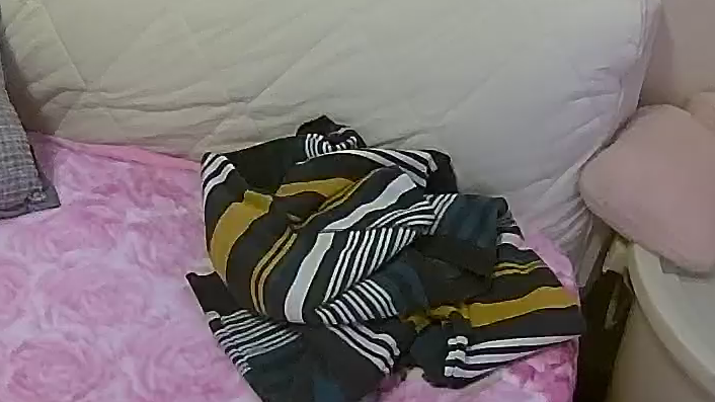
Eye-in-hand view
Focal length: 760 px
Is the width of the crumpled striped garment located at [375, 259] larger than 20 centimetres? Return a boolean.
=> true
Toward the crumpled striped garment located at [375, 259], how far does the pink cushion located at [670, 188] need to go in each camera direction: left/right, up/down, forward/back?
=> left: 34.6 centimetres / down: 9.0 centimetres / back: 10.2 centimetres
